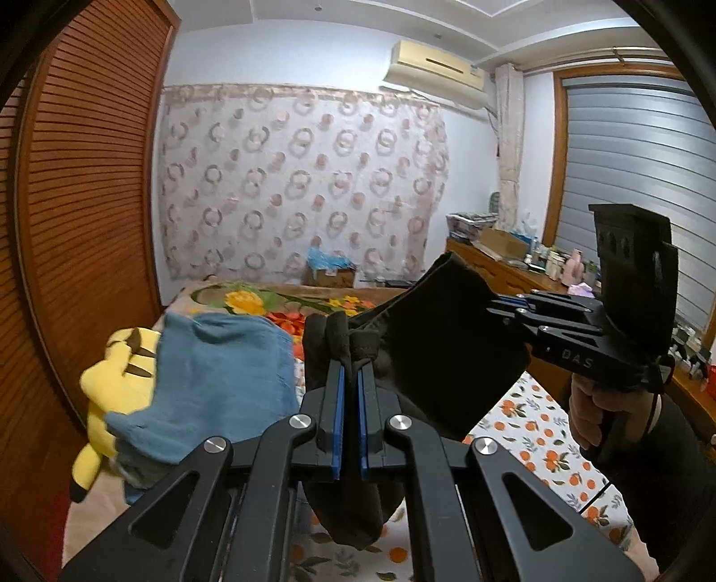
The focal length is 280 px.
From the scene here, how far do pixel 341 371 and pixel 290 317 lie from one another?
106.0 cm

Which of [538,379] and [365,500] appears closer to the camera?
[365,500]

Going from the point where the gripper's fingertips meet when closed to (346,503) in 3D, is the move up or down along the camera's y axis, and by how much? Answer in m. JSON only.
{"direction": "down", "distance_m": 0.066}

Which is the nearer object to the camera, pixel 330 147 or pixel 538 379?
pixel 538 379

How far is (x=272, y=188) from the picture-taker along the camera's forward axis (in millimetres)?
1761

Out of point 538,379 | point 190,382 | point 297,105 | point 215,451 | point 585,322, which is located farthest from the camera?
point 297,105

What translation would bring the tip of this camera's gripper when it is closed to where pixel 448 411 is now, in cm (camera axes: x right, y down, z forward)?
(6.7, 4.2, 4.2)

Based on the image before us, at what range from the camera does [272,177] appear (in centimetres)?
172.9

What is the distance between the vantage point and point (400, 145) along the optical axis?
180.1 centimetres

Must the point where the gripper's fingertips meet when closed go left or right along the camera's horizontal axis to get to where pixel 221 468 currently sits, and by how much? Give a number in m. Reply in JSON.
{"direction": "left", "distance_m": 0.033}

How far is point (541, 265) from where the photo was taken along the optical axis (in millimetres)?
1541

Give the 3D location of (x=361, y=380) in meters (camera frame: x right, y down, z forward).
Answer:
(0.004, 0.031, 0.104)

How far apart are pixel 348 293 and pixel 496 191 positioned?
5.581 ft

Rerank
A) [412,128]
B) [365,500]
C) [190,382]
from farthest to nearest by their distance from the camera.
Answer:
[412,128], [190,382], [365,500]

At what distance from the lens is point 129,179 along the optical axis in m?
0.666

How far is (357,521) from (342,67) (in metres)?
2.273

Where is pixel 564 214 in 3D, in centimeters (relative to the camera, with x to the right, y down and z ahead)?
(150.1, -60.1, 145.8)

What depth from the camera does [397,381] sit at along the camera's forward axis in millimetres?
168

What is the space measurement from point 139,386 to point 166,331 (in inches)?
13.81

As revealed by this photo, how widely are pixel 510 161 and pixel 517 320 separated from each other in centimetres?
219.6

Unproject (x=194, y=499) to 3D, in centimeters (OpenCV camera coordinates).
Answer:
(-3.6, 4.6, 4.3)

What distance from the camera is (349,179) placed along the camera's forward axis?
1853 millimetres

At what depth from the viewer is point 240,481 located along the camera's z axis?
0.200ft

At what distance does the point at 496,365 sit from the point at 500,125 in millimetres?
2338

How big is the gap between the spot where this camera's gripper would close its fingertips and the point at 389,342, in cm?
4.8

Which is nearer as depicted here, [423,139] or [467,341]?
[467,341]

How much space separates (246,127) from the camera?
154.3 cm
